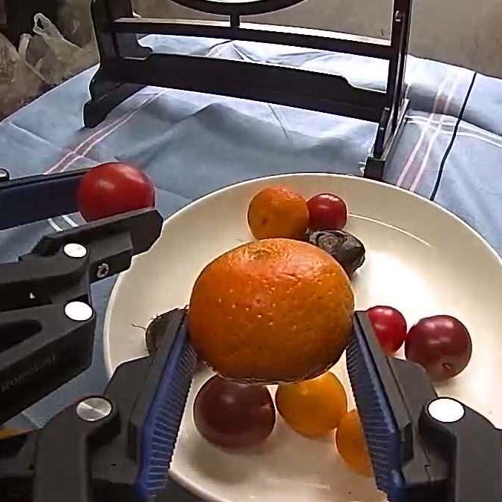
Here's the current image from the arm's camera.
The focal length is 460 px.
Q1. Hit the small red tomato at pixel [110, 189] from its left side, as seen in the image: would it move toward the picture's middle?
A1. yes

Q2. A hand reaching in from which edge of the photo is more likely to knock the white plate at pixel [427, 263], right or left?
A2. right

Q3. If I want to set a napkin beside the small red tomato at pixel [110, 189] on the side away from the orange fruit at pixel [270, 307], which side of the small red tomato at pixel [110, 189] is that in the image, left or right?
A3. left

